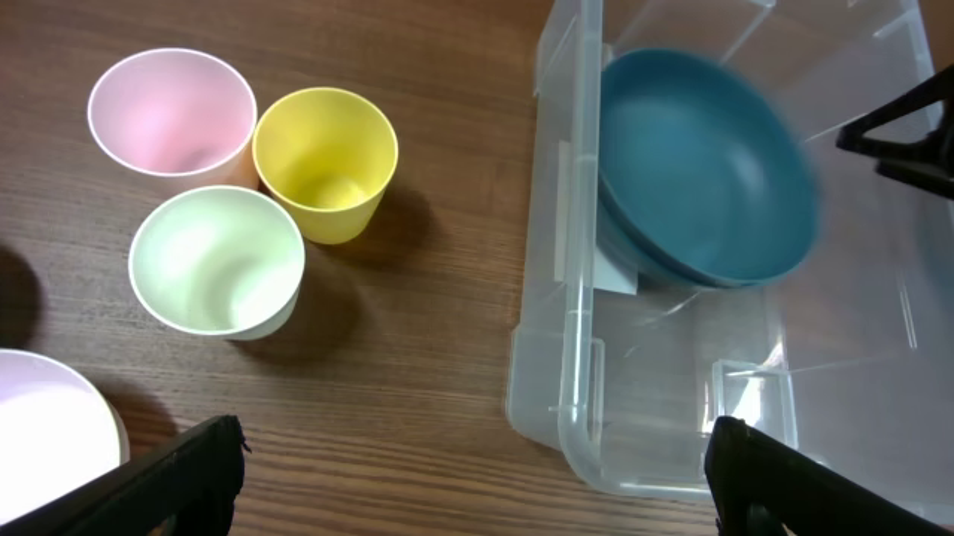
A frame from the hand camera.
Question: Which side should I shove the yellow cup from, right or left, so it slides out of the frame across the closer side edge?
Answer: right

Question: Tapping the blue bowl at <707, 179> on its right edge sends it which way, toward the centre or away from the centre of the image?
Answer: toward the centre

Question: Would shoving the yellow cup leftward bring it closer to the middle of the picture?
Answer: no

